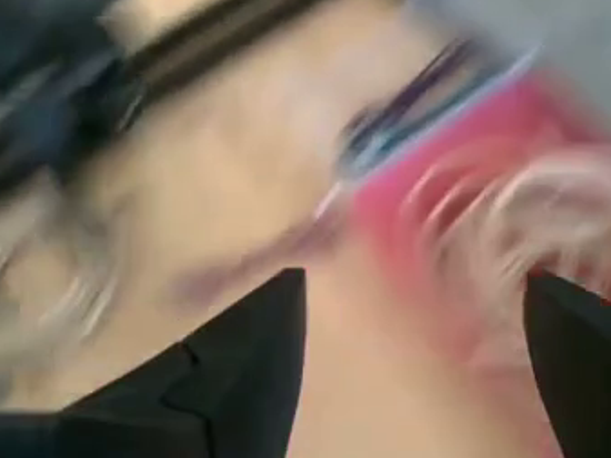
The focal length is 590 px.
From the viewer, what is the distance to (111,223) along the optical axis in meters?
0.581

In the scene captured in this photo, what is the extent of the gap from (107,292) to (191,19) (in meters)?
0.317

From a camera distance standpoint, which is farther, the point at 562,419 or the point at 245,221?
the point at 245,221

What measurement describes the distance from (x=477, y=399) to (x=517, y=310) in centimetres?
7.2

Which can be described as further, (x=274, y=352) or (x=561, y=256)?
(x=561, y=256)

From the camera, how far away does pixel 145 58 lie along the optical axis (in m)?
0.655

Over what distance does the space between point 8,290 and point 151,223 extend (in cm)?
14.5

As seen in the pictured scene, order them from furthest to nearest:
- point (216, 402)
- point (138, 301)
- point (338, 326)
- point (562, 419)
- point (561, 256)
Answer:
point (138, 301) → point (338, 326) → point (561, 256) → point (562, 419) → point (216, 402)

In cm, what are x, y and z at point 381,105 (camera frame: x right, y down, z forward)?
(7.5, -12.0, 56.1)

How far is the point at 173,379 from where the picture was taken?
0.068 meters

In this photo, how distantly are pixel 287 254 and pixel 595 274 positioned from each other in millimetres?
250

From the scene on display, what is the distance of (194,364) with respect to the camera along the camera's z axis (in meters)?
0.071

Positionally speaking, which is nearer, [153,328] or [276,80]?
[153,328]

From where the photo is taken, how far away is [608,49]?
1507 millimetres

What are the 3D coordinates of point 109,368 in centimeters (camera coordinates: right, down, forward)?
(-16.1, 11.5, 51.6)

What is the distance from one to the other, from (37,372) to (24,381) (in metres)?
0.012

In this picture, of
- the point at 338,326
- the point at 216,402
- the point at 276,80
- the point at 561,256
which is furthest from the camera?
the point at 276,80

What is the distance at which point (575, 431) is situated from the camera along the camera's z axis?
84 mm

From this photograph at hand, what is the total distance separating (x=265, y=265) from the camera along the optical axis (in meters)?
0.519

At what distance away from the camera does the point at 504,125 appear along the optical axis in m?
0.477

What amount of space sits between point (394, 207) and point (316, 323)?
0.116 meters

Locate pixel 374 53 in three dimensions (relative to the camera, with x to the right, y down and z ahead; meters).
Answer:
(0.072, -0.181, 0.593)

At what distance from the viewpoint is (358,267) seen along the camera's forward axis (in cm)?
49.7
